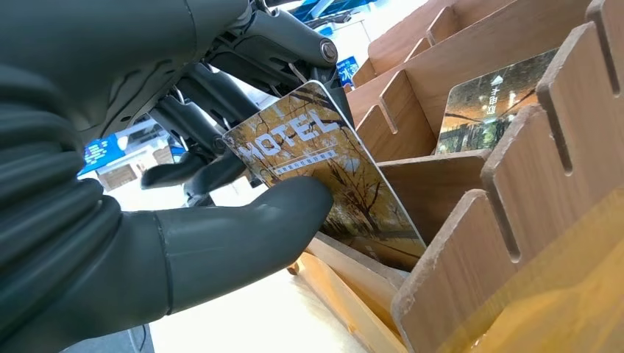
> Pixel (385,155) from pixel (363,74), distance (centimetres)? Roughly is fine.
11
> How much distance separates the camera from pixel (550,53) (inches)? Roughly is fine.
5
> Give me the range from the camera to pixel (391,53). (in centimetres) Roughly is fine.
24
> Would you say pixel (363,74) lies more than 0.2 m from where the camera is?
yes
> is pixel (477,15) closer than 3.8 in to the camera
no
